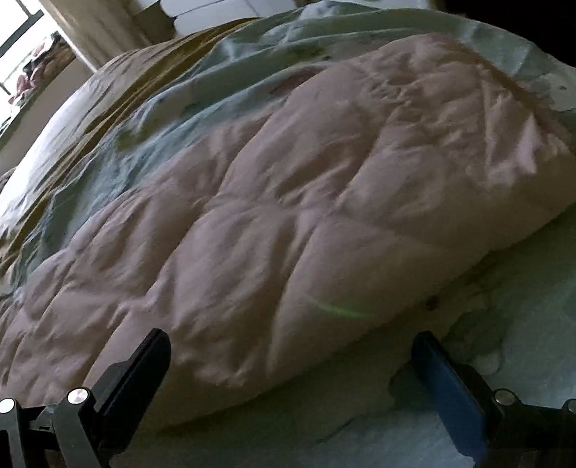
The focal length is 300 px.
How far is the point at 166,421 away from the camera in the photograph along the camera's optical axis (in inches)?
4.09

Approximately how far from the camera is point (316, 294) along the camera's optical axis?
97mm

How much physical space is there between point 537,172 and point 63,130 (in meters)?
0.91

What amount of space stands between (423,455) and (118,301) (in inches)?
5.98

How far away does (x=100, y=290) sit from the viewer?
0.465 feet

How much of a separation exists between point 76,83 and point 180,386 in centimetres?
278.1

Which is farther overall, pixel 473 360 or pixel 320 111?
pixel 320 111

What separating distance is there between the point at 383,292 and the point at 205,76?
0.27 meters

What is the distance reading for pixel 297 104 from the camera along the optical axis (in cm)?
14.9

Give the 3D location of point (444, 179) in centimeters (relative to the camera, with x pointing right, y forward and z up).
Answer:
(5.6, 9.6, 2.0)

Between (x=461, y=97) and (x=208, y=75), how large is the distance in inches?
9.39

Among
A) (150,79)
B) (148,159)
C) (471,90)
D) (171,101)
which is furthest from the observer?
(150,79)

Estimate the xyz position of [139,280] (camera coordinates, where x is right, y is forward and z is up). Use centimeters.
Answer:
(-7.6, 13.7, -2.3)

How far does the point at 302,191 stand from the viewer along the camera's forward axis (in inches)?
4.70

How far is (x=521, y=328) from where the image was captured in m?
0.08

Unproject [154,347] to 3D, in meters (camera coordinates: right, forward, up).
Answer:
(-0.047, 0.091, -0.039)

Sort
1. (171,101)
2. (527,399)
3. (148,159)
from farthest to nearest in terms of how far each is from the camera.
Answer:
(171,101) → (148,159) → (527,399)

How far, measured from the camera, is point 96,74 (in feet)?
3.15

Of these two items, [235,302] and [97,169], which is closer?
[235,302]

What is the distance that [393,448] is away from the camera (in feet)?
0.26

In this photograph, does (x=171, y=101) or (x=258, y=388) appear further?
(x=171, y=101)

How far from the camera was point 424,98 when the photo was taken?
117mm

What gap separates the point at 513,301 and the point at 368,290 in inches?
2.42
